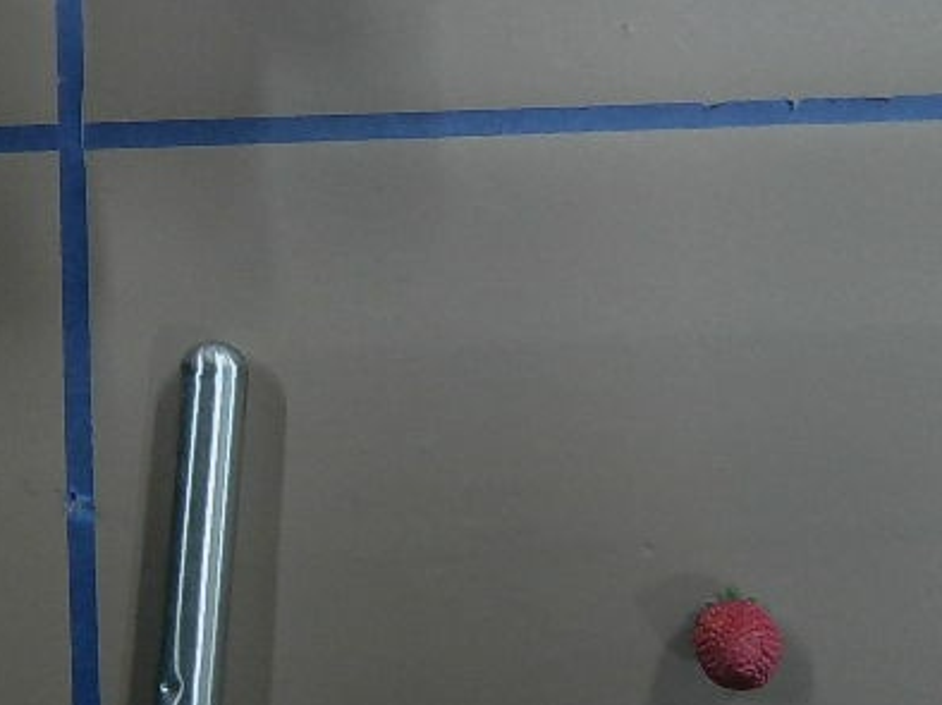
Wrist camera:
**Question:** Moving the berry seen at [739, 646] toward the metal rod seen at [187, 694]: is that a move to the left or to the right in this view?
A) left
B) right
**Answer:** A

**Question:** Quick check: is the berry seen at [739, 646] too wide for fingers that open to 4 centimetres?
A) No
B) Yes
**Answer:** A

